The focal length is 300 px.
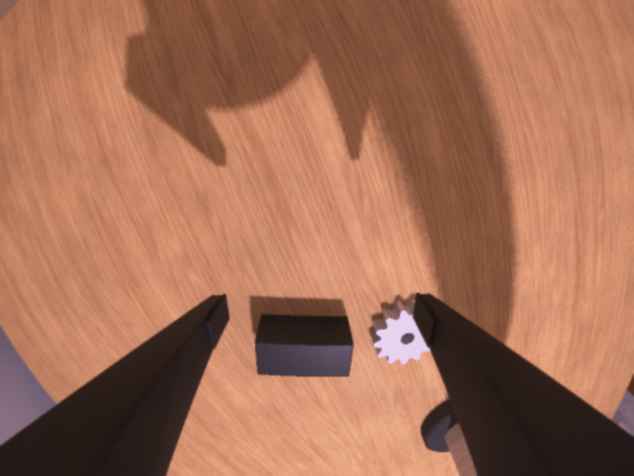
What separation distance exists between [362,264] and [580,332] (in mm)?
299

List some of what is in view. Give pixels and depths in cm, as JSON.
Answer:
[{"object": "block", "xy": [303, 346], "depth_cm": 18.2}, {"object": "gear", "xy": [393, 334], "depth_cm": 20.7}]

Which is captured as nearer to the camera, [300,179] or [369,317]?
[300,179]

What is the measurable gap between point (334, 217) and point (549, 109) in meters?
0.196

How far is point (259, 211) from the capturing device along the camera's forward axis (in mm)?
191

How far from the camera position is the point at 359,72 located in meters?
0.166

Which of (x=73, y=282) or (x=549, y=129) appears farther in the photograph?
(x=73, y=282)

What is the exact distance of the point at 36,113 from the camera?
157 mm

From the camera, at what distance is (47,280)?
0.203 metres

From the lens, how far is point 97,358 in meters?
0.230

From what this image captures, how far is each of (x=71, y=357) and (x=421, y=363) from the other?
36.3 cm

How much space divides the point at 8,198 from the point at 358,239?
331mm

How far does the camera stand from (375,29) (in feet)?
0.514

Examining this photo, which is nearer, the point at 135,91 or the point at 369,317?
the point at 135,91

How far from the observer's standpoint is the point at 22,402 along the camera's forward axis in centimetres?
22.7

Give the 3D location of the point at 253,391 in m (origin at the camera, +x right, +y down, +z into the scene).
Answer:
(-0.057, 0.137, 0.240)

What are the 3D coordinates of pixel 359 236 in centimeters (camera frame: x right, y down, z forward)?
(2.9, -0.1, 19.8)

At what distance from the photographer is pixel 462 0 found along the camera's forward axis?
147 mm
